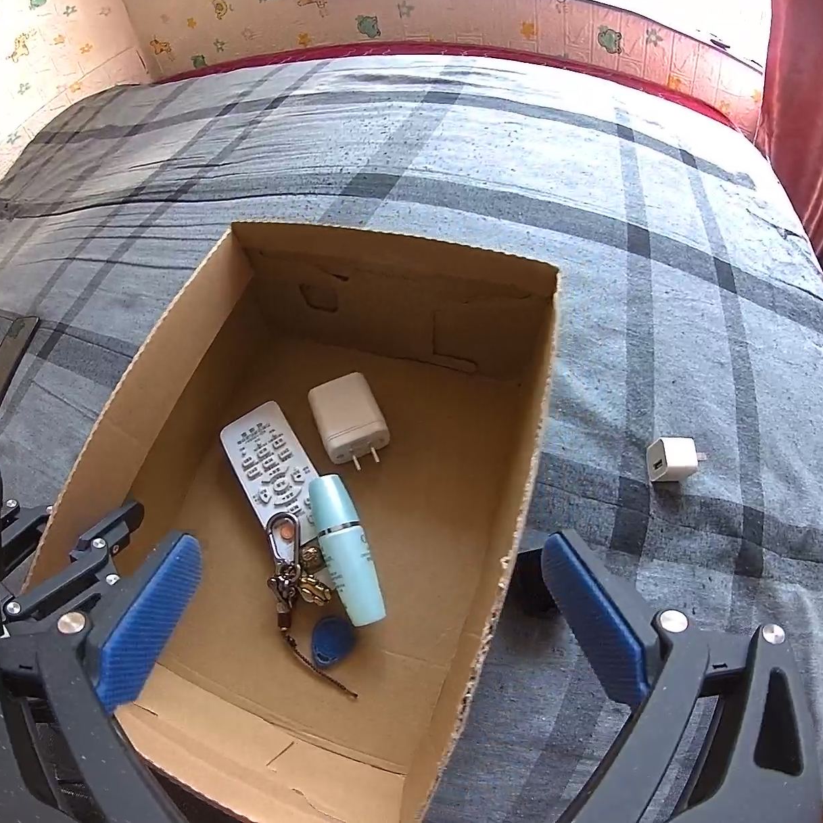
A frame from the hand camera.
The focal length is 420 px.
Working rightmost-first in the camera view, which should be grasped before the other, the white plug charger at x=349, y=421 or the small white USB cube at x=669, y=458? the small white USB cube
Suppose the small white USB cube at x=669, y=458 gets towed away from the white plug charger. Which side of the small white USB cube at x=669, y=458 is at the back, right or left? left
